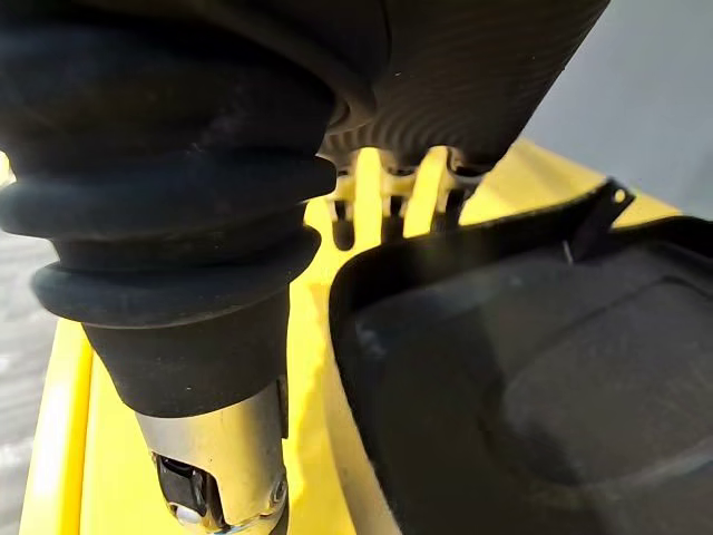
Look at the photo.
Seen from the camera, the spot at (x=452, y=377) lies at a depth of 15 centimeters.
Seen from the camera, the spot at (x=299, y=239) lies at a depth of 6 centimeters.
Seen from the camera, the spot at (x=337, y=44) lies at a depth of 5 centimeters.
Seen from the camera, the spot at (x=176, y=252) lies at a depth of 5 centimeters.
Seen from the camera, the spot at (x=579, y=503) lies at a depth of 11 centimeters.
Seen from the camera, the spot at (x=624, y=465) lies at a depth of 12 centimeters.
